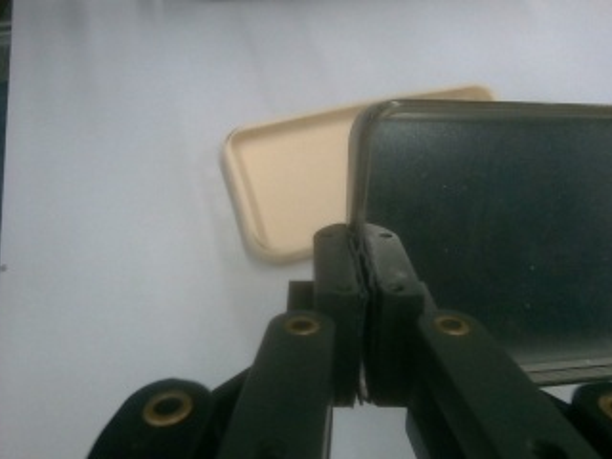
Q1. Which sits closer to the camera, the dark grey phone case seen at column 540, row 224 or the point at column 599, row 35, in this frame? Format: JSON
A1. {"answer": "dark grey phone case seen at column 540, row 224"}

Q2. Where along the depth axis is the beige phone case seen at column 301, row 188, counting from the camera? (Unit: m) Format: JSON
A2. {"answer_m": 0.219}

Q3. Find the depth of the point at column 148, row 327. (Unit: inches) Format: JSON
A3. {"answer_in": 7.2}

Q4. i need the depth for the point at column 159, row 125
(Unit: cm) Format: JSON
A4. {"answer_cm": 23.4}

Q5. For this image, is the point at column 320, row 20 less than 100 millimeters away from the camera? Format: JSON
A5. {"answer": false}

